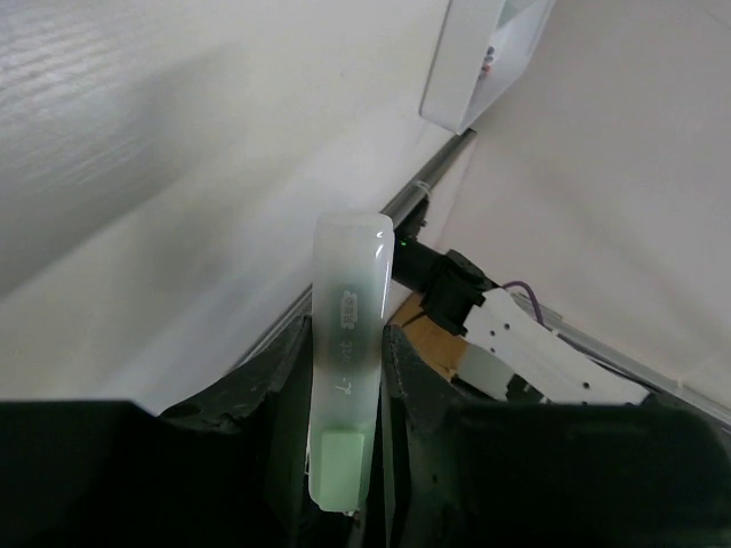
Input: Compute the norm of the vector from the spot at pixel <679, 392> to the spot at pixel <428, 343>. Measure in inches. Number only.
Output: 18.6
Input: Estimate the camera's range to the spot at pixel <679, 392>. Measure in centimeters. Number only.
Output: 83.0
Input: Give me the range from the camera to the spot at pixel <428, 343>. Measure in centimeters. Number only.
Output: 91.0
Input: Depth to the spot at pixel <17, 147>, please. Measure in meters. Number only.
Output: 0.133
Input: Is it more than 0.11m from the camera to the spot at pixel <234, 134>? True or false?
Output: true
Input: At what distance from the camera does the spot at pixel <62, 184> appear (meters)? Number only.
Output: 0.151
